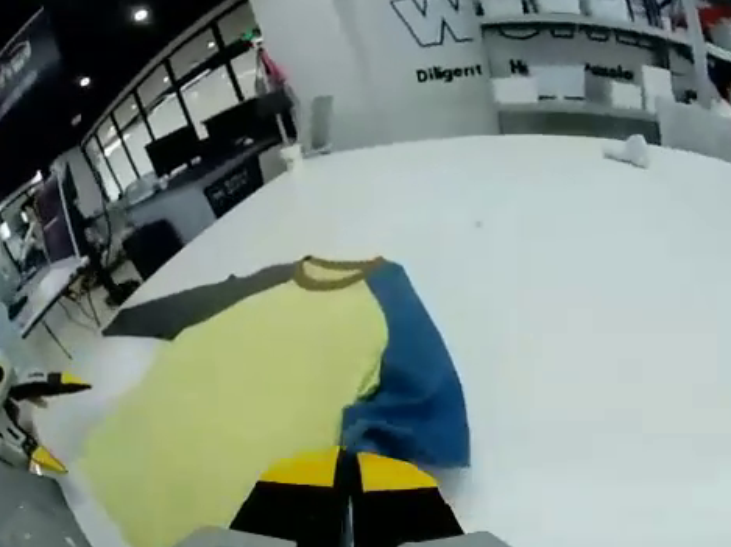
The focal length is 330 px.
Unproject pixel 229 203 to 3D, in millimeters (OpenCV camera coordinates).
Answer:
(-994, -537, 2268)

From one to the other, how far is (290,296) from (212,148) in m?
3.020

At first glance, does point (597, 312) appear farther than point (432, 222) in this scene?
No

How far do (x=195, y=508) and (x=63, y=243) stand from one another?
780 mm

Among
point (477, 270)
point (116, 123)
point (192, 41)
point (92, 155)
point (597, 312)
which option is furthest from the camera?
point (92, 155)

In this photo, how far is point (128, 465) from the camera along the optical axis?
0.248 meters

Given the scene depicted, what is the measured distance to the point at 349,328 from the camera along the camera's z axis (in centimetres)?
35.2

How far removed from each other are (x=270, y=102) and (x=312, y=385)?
2.612 m

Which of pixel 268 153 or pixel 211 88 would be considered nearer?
pixel 268 153

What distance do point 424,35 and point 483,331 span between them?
2573mm

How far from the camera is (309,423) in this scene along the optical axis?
26.2 cm

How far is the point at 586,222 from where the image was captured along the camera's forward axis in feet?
1.363

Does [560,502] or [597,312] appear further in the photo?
[597,312]

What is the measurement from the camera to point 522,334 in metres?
0.290

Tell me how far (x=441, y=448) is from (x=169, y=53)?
497.2cm

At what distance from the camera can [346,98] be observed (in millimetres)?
2346

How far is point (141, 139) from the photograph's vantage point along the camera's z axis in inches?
166.73

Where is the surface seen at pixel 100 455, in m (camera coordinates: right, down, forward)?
(-0.325, 0.222, 0.261)

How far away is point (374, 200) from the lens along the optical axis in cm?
65.4

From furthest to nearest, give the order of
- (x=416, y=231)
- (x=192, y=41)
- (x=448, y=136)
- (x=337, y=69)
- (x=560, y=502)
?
(x=192, y=41)
(x=448, y=136)
(x=337, y=69)
(x=416, y=231)
(x=560, y=502)

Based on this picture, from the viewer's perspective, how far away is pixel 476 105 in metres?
2.219

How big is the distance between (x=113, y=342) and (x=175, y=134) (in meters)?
2.756

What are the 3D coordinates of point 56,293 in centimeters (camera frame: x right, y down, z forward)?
(-70.2, 2.9, 50.7)
